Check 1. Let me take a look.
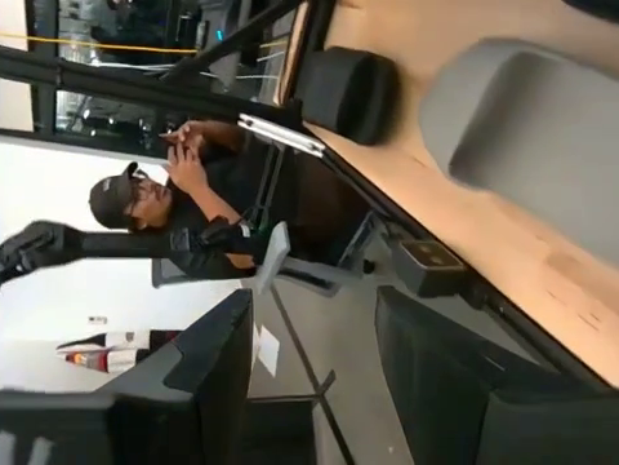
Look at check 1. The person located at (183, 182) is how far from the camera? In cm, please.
126.9 cm.

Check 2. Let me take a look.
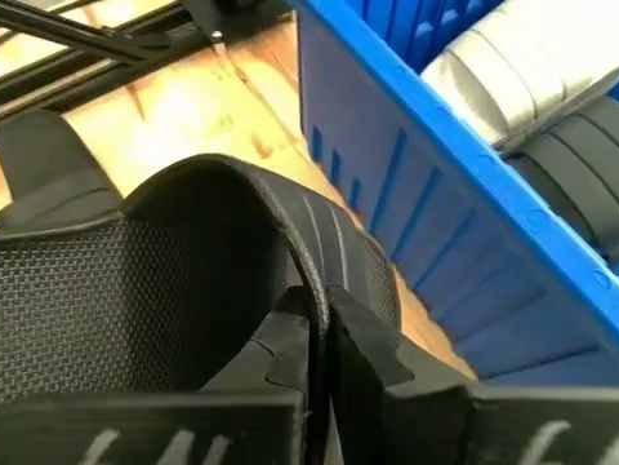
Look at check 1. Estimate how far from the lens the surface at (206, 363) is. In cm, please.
6.5 cm.

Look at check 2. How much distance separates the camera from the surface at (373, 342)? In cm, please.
7.5 cm.

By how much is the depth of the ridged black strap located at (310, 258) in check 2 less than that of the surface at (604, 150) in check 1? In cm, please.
17.0 cm.

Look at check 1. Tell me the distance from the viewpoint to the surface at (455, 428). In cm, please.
7.0 cm.

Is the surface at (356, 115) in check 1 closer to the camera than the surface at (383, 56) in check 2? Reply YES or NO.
NO.

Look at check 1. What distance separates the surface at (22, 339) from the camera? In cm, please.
256.7 cm.

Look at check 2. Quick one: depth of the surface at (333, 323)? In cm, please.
8.8 cm.

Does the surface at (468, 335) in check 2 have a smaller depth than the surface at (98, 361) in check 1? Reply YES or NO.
YES.

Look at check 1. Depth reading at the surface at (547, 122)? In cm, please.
29.0 cm.

